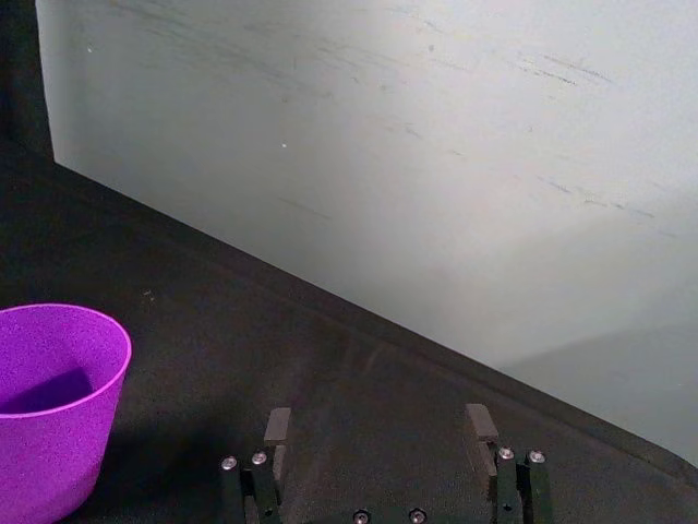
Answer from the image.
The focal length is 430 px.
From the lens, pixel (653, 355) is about 0.645 m away.
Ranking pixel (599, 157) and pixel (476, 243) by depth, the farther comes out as pixel (476, 243).
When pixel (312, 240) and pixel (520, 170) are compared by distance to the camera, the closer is pixel (520, 170).
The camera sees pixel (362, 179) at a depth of 0.689 m.
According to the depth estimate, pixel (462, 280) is 0.699 m from the camera.
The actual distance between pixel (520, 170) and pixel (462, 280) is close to 0.192 m.
